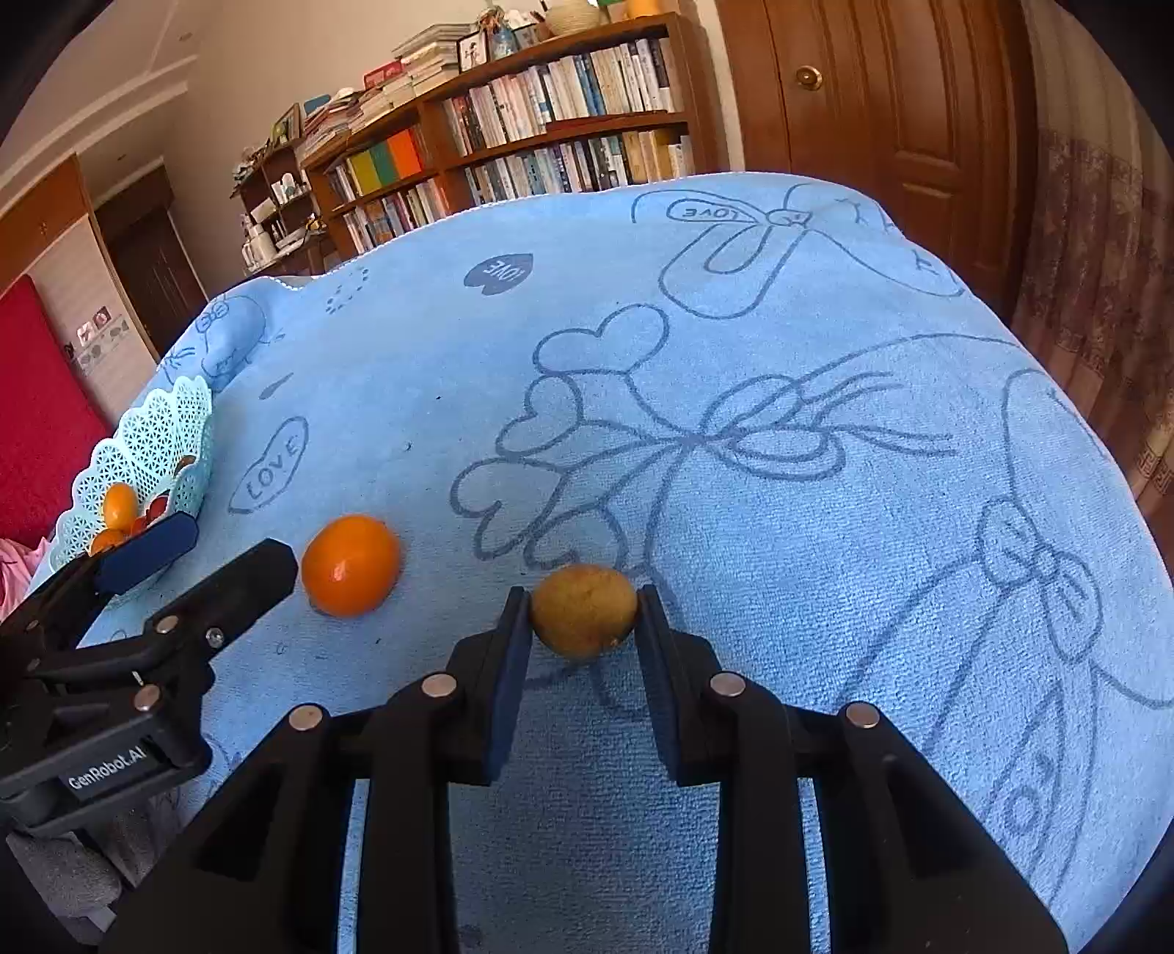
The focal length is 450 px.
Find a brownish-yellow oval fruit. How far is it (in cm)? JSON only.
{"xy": [585, 607], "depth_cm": 11.2}
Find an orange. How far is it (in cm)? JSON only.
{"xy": [352, 558], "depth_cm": 14.5}
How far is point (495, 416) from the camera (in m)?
0.22
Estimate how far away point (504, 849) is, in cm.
9.4
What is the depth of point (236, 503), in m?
0.23
